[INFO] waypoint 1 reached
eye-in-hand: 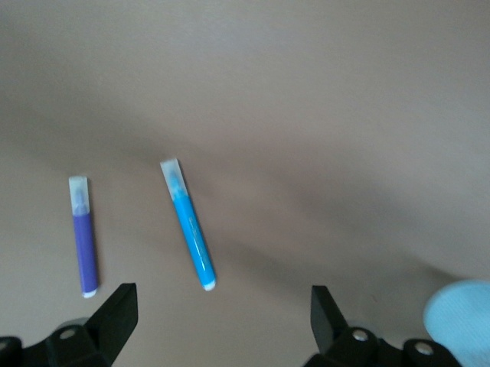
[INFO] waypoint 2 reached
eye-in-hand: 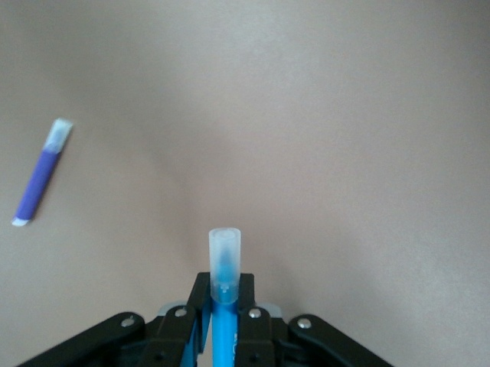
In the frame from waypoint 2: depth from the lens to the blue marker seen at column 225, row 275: 0.149 m
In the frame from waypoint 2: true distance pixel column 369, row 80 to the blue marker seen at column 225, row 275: 0.224 m
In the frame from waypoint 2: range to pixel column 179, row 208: 0.313 m
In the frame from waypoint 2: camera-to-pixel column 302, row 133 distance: 0.285 m
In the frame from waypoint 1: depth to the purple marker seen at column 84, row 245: 0.293 m
